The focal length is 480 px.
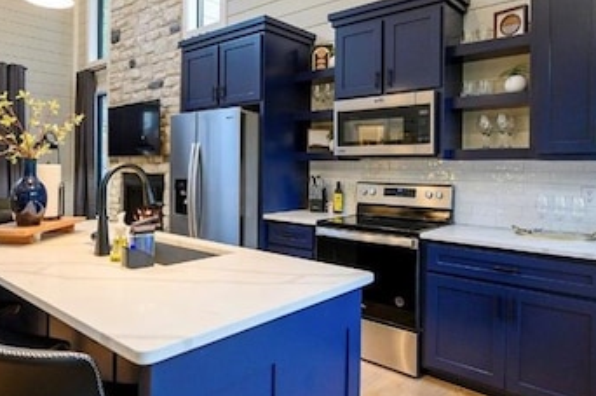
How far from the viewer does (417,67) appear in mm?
3339

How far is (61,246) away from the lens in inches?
86.5

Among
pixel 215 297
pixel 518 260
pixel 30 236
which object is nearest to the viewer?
pixel 215 297

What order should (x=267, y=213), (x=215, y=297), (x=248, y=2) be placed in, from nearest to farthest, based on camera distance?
(x=215, y=297) < (x=267, y=213) < (x=248, y=2)

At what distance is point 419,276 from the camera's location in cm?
309

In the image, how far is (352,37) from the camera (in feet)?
11.9

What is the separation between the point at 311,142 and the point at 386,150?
3.15 ft

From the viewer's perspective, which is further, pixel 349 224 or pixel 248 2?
pixel 248 2

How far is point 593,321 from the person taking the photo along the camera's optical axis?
2567 mm

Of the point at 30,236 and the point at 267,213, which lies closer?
the point at 30,236

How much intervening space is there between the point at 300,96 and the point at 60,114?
15.6 feet

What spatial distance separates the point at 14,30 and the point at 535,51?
668 centimetres

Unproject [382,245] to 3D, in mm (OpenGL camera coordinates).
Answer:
(527, -294, -3212)

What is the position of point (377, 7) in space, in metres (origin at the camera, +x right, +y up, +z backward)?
(0.56, 1.39, -3.48)

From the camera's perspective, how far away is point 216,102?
14.0 feet

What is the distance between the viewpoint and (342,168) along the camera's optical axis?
165 inches

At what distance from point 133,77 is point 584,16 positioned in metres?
4.92

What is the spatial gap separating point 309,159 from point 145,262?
8.53 ft

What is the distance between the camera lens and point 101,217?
2.01 m

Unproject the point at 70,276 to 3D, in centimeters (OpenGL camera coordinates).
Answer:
(-82, -28, -164)

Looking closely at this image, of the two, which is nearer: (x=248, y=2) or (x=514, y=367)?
(x=514, y=367)

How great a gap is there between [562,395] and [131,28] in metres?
5.80

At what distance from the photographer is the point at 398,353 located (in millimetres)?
3225
